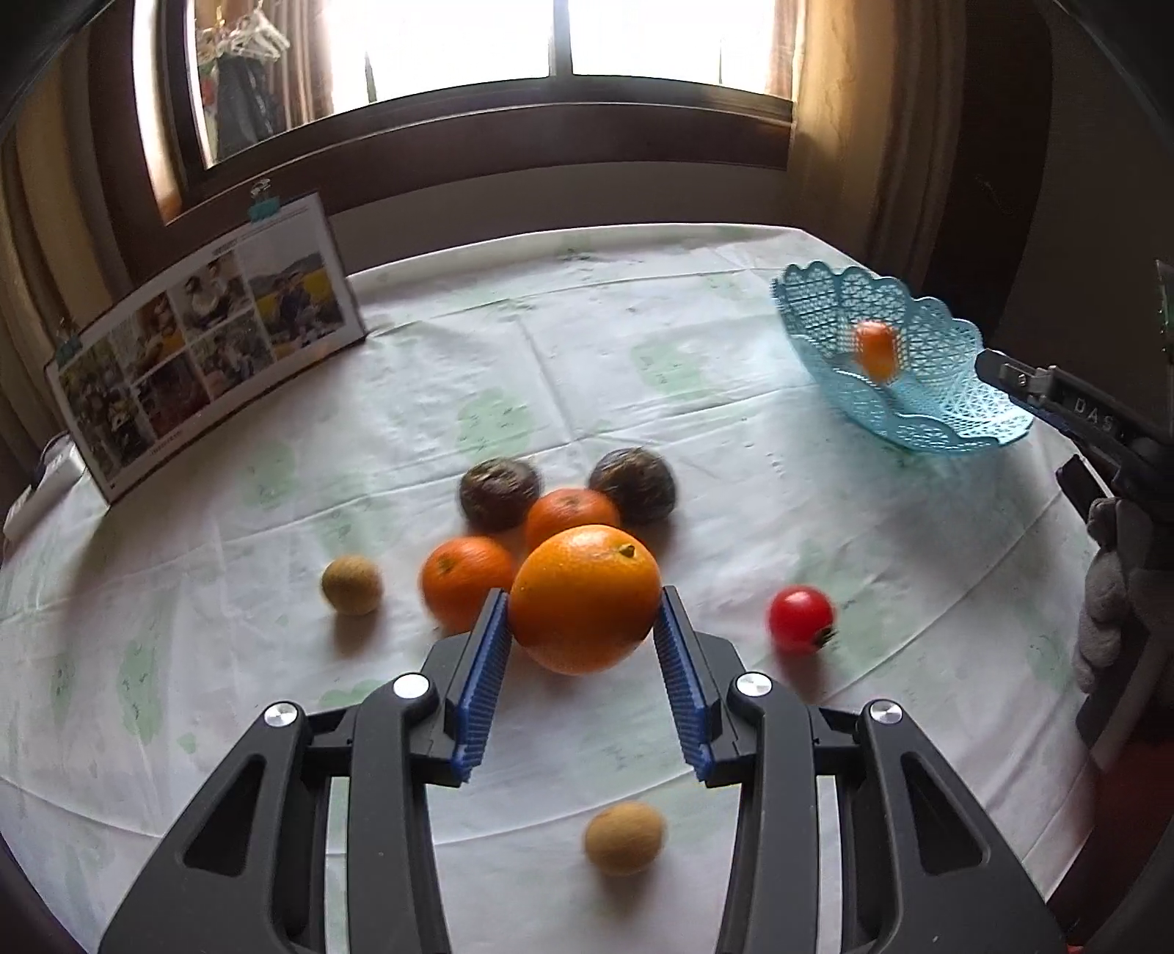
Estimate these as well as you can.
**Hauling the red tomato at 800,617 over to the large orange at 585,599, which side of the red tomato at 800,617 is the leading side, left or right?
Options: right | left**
left

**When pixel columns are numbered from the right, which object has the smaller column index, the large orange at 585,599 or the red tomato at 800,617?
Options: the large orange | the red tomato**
the red tomato

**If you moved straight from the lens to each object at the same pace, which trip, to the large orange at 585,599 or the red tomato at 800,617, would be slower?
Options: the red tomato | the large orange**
the red tomato

